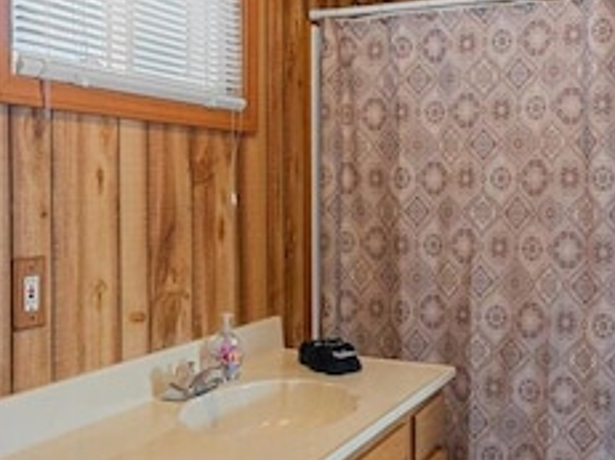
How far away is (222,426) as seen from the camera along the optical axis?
1.82m

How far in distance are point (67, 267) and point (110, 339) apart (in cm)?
22

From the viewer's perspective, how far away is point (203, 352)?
78.8 inches

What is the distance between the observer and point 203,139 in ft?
6.80

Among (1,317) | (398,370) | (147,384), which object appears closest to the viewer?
(1,317)

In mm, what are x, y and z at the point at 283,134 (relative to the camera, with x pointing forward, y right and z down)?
(2433, -78, -311)

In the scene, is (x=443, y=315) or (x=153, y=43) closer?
(x=153, y=43)

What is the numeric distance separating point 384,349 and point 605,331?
27.4 inches

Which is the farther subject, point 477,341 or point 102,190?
point 477,341

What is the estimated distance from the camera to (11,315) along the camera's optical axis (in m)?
1.50

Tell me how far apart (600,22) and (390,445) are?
4.43 ft

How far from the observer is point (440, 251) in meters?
2.40

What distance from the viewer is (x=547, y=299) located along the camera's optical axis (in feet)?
7.39

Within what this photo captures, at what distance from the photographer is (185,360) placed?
6.41ft

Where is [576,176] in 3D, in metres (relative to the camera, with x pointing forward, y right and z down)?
(2.22, 0.80, -0.16)

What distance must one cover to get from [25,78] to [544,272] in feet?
5.08

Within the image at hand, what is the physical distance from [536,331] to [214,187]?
3.49 ft

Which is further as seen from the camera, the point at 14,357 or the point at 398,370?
the point at 398,370

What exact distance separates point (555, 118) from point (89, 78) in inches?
53.4

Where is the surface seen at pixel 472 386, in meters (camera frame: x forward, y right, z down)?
(2.34, 0.52, 0.49)

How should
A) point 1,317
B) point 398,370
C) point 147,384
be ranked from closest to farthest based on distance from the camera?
point 1,317 → point 147,384 → point 398,370

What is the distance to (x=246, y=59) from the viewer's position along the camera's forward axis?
7.22 ft

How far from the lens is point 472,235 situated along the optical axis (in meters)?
2.34
